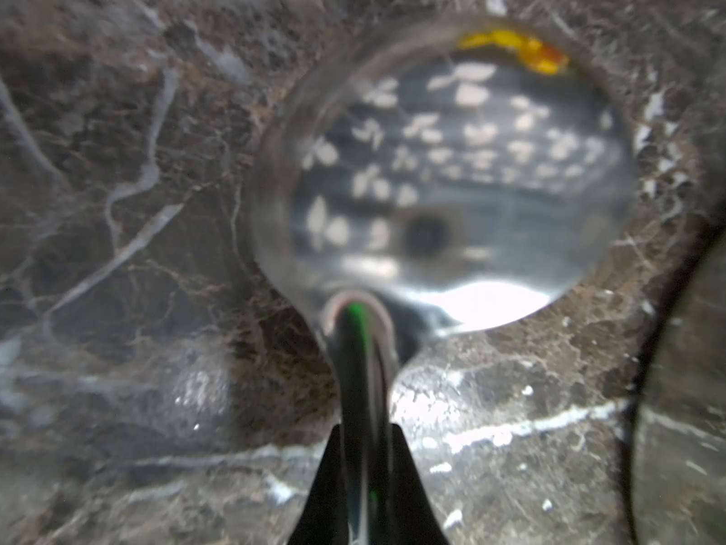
From the look of it, point column 297, row 351 is 10 cm from the camera.
From the look of it, point column 388, row 442 is 8 cm from the camera.
From the look of it, point column 258, row 519 is 11 cm from the camera.
From the look of it, point column 666, row 513 is 13 cm from the camera.
From the look of it, point column 64, row 277 is 9 cm from the camera.
From the look of it, point column 64, row 516 is 10 cm from the camera.
